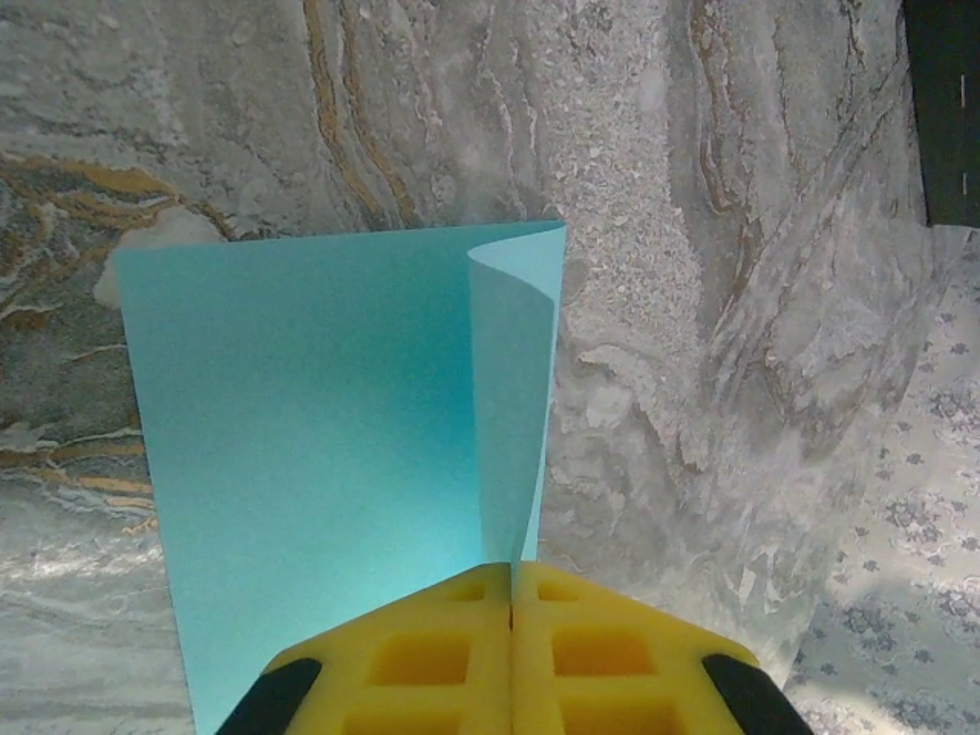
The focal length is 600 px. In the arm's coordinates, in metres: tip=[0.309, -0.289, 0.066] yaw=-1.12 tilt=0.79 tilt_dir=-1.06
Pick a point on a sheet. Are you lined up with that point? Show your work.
Sheet: pixel (337, 460)
Spot straight below the gripper: (351, 481)
Gap right in the image ~ -0.002 m
Gap up in the image ~ 0.005 m
Image right, in the arm's axes = (cos(yaw), sin(yaw)) = (cos(-1.12), sin(-1.12)) = (0.436, -0.900)
Image up, in the arm's axes = (-sin(yaw), cos(yaw)) = (0.900, 0.436)
Move = gap right * image right + gap up * image up = -0.002 * (0.436, -0.900) + 0.005 * (0.900, 0.436) = (0.004, 0.004) m
Target = tip + move = (0.309, -0.289) + (0.004, 0.004) = (0.313, -0.285) m
Length of the move = sqrt(0.004**2 + 0.004**2) = 0.006 m
Lined up (within 0.02 m)? 0.006 < 0.02, so yes
